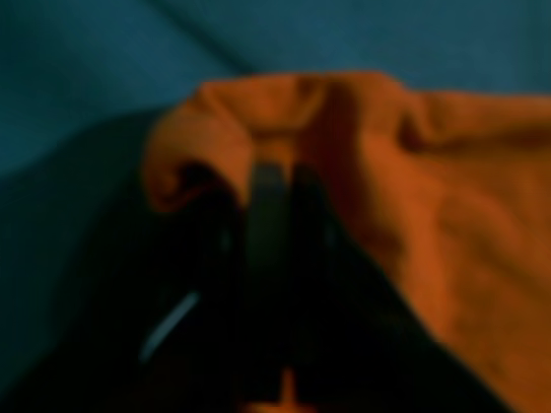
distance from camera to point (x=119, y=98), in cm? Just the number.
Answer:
11.1
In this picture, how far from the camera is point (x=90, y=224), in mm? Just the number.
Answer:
109
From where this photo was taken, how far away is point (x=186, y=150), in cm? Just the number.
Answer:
10.1
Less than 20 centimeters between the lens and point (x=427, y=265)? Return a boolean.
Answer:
true
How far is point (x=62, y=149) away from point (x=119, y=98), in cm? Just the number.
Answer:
1.5
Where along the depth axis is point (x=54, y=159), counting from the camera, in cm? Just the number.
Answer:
10.6
